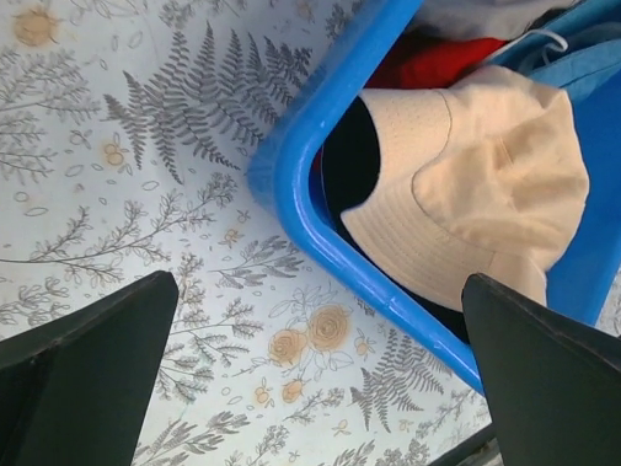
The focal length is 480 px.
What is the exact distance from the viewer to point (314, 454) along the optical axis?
40.8 centimetres

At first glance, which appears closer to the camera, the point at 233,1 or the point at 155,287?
the point at 155,287

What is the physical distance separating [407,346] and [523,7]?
29.9 centimetres

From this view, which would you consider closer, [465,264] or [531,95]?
[531,95]

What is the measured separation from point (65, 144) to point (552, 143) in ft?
1.123

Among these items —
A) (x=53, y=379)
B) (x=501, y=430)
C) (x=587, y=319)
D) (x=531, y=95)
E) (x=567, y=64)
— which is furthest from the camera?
(x=587, y=319)

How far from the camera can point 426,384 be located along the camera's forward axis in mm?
470

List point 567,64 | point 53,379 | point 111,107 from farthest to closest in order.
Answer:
point 567,64, point 111,107, point 53,379

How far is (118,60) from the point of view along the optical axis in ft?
0.977

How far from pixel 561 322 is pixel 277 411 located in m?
0.320

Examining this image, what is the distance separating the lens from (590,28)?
14.02 inches

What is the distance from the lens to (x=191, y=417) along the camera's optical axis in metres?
0.347

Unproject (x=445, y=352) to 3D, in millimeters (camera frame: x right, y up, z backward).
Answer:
(84, -74, -295)

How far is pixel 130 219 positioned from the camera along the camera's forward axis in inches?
12.28

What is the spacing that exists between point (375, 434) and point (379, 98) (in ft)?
1.048

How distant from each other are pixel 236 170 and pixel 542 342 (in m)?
0.278

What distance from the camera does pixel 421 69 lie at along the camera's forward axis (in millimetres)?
330

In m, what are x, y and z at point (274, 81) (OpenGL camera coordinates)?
(-0.026, 0.112, -0.353)

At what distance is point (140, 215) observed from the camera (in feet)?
1.033

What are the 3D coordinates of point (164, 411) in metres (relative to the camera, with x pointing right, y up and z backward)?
(-0.101, -0.123, -0.337)

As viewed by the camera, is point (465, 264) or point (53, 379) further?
point (465, 264)

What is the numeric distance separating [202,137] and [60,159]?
0.088m

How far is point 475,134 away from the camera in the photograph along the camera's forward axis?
0.987 ft
